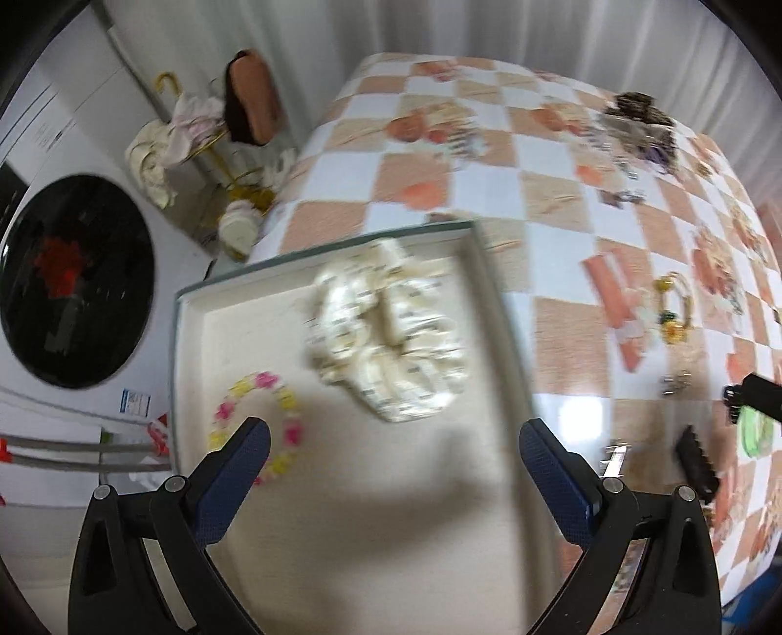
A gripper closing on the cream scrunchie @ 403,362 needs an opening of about 2.9 inches.
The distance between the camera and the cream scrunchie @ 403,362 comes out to 6.0 inches.
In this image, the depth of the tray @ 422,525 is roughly 5.9 inches.
